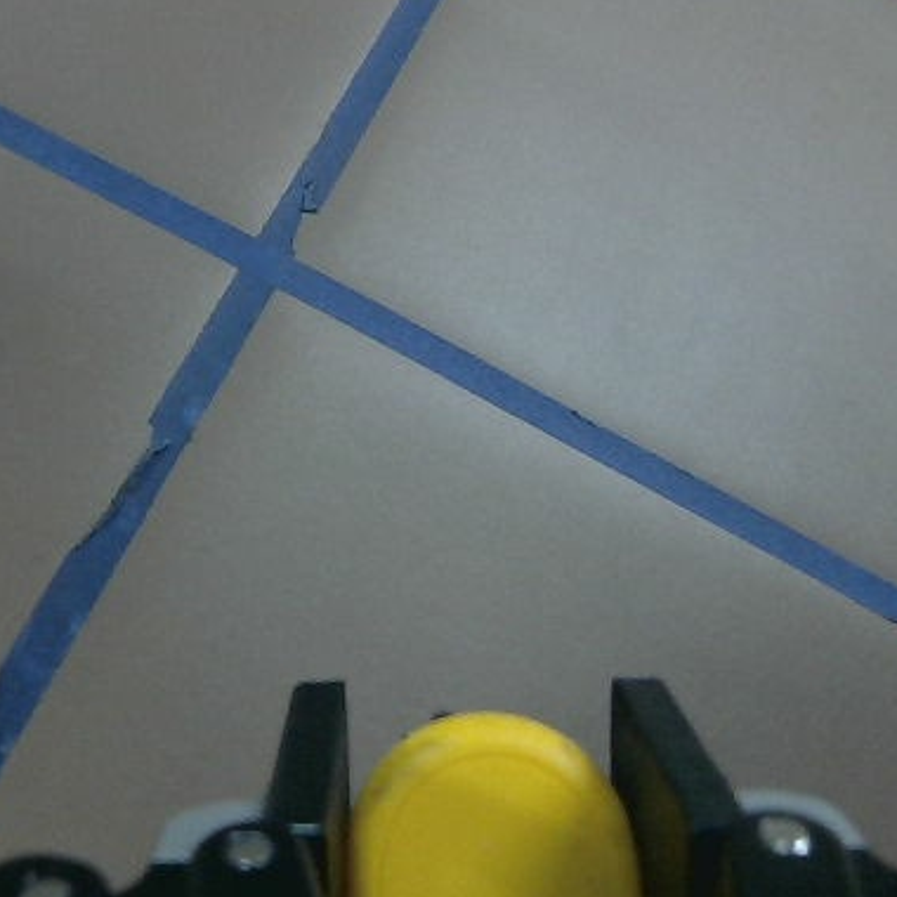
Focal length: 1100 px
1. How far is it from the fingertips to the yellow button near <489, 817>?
3.5 centimetres
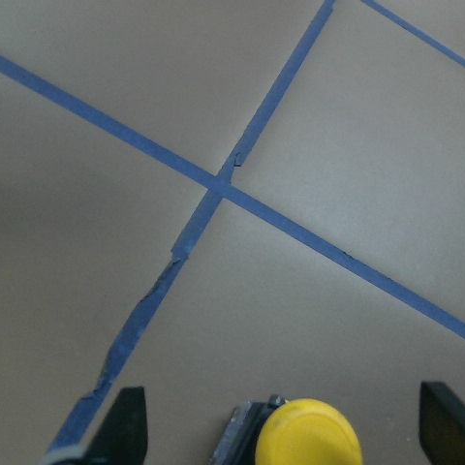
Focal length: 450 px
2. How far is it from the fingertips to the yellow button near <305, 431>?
1.6 centimetres
